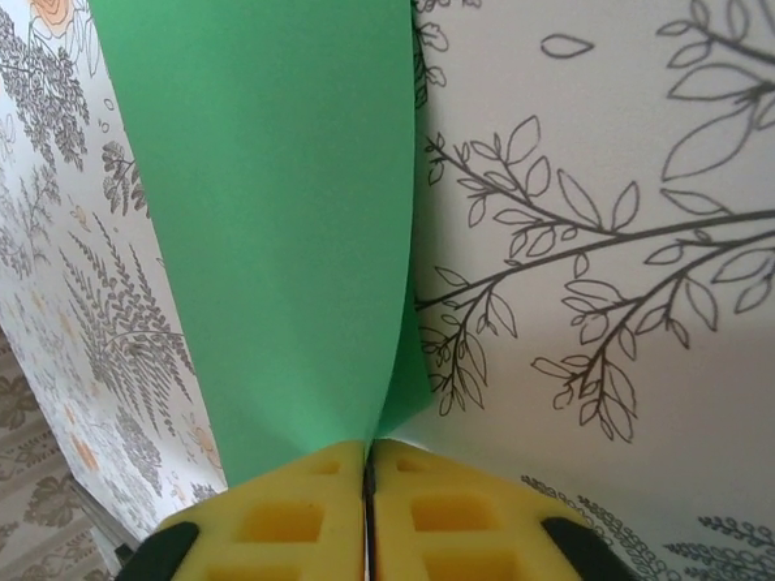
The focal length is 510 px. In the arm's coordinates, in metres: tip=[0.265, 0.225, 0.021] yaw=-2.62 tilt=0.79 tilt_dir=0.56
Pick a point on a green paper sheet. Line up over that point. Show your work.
Green paper sheet: pixel (261, 72)
Where the gripper would land: (399, 436)
Error right in the picture ~ -0.033 m
Error up in the picture ~ 0.064 m
Picture right, in the arm's axes = (cos(yaw), sin(yaw)) = (cos(-2.62), sin(-2.62)) = (-0.867, -0.498)
Picture up, in the arm's axes = (-sin(yaw), cos(yaw)) = (0.498, -0.867)
Move = error right * picture right + error up * picture up = -0.033 * (-0.867, -0.498) + 0.064 * (0.498, -0.867) = (0.060, -0.039) m
New position = tip + move = (0.265, 0.225) + (0.060, -0.039) = (0.325, 0.186) m
Length of the move = sqrt(0.060**2 + (-0.039)**2) = 0.072 m
Already lined up (within 0.02 m)? 0.072 >= 0.02, so no
